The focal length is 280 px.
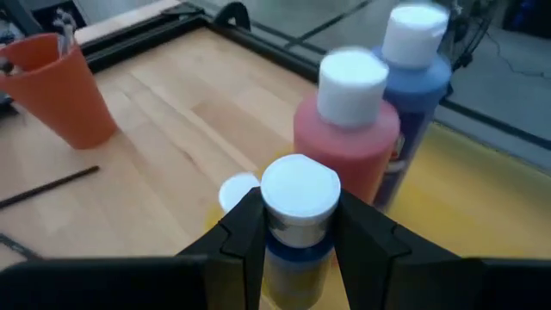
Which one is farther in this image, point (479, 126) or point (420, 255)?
point (479, 126)

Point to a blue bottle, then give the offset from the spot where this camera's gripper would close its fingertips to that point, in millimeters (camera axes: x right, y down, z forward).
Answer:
(415,69), offset (61, -61, 32)

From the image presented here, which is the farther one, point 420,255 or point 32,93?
point 32,93

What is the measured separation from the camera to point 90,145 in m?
0.32

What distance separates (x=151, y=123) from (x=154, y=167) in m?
0.07

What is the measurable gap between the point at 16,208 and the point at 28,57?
0.511 ft

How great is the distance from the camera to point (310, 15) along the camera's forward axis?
2480 millimetres

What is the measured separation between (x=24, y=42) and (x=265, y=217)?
1.122 ft

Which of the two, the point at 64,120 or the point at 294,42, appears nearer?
the point at 64,120

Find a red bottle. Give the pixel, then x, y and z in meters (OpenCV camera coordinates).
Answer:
[349,129], at (0.031, -0.010, 0.115)

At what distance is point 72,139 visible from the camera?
12.26 inches

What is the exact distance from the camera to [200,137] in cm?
32.6

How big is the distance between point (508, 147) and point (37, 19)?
262.5 cm

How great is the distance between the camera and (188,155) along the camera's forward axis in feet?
1.01

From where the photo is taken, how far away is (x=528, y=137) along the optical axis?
1.37m

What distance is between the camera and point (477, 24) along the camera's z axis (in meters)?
1.36

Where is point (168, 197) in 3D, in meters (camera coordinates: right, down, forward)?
(-0.104, 0.044, 0.273)

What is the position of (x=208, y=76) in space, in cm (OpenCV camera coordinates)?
(-9.6, -11.2, 40.9)

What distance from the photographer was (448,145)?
0.29 metres
